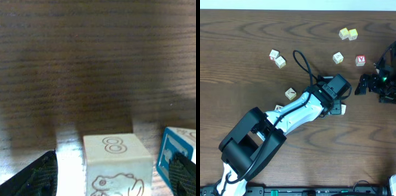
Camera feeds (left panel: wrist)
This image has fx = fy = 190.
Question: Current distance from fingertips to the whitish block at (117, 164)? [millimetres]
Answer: 20 millimetres

